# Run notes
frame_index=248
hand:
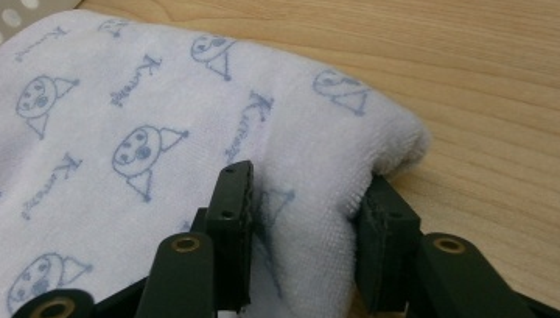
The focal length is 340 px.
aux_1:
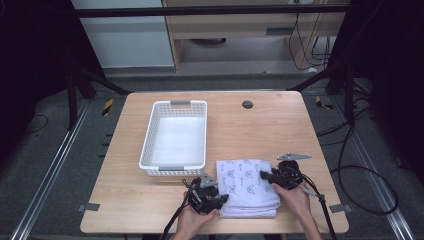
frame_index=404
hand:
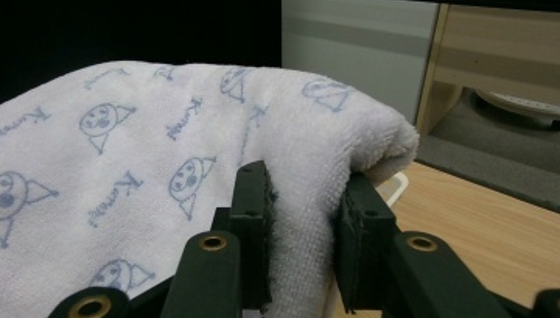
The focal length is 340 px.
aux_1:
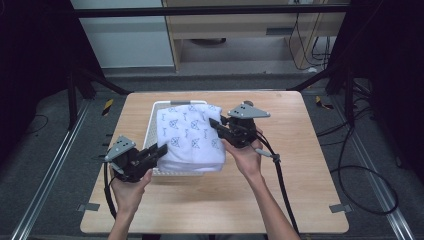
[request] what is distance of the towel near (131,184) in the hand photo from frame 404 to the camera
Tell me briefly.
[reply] That's 13.4 cm.
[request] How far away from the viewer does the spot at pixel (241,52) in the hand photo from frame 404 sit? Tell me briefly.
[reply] 124.9 cm from the camera.
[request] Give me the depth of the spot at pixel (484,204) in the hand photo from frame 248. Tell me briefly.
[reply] About 10.5 cm from the camera.
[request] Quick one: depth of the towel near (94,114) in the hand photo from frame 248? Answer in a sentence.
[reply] The camera is 11.4 cm from the towel near (94,114) in the hand photo from frame 248.
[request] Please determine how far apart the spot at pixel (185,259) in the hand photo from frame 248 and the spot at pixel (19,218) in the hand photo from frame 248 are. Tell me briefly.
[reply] I get 9.1 cm.
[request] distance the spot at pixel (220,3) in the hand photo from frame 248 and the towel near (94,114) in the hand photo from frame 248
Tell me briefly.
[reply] The distance is about 10.3 cm.
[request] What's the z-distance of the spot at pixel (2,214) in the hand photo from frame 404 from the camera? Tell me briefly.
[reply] Roughly 12.6 cm.
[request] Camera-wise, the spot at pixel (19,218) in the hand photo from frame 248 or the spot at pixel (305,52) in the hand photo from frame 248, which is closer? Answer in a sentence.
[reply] It looks like the spot at pixel (19,218) in the hand photo from frame 248 is nearer.
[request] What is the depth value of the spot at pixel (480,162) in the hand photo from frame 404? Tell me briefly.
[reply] Its depth is about 137.3 cm.
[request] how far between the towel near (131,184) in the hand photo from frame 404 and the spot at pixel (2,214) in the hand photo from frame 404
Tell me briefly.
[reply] The distance is about 5.0 cm.
